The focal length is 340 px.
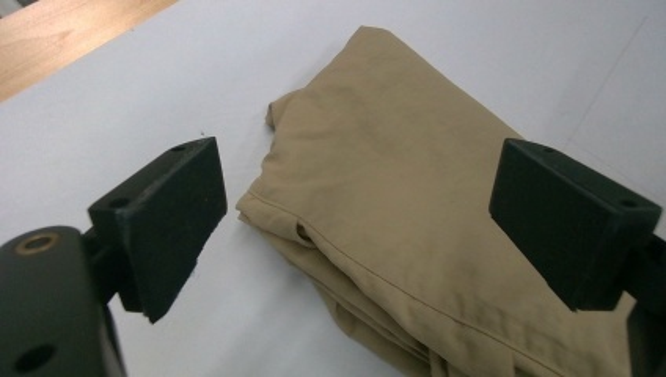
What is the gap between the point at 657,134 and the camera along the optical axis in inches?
10.12

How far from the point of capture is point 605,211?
65mm

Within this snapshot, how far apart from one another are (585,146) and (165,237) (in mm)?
283

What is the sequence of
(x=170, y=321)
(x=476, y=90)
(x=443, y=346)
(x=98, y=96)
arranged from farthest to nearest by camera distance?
(x=476, y=90) → (x=98, y=96) → (x=170, y=321) → (x=443, y=346)

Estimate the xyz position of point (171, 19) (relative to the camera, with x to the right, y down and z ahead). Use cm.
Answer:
(-12.4, -13.1, 26.3)

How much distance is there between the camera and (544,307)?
137 mm

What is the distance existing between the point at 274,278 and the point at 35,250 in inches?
5.30

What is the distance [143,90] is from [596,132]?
32.9 cm

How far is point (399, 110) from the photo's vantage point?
0.188m

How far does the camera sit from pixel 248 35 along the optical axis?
0.865ft

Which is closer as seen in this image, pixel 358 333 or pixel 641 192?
pixel 358 333

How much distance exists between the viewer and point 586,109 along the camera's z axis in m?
0.261

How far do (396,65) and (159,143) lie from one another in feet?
0.510

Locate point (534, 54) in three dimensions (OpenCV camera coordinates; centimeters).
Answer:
(17.0, -11.2, 28.3)

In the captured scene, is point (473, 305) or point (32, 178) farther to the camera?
point (32, 178)

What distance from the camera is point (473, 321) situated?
13.4cm

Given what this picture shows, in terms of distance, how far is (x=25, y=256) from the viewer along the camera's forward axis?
61 mm

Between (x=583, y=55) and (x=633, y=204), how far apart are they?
0.968 ft

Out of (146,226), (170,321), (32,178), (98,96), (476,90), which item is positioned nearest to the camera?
(146,226)

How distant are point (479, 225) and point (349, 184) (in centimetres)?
6.5

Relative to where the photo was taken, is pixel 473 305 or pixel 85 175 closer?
pixel 473 305

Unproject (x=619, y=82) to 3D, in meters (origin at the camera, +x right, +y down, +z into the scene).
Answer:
(0.236, -0.087, 0.276)

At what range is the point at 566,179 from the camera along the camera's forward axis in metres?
0.074
